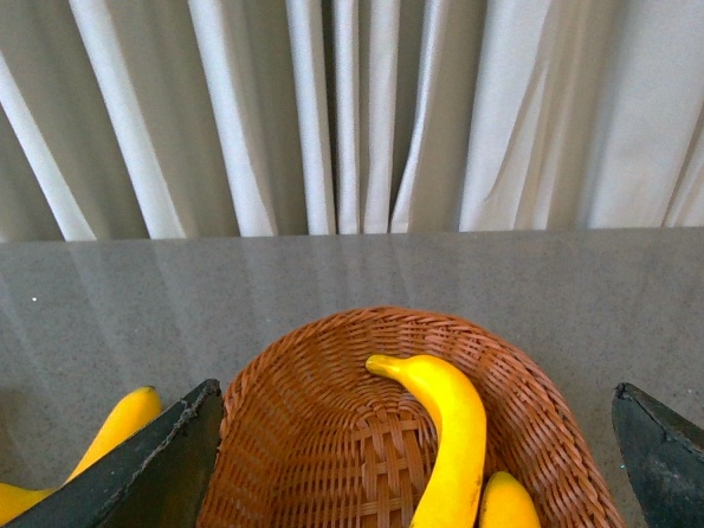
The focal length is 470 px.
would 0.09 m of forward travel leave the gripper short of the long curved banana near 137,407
yes
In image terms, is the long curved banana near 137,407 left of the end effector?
yes
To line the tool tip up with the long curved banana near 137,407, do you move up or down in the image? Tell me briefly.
Down, in the image.
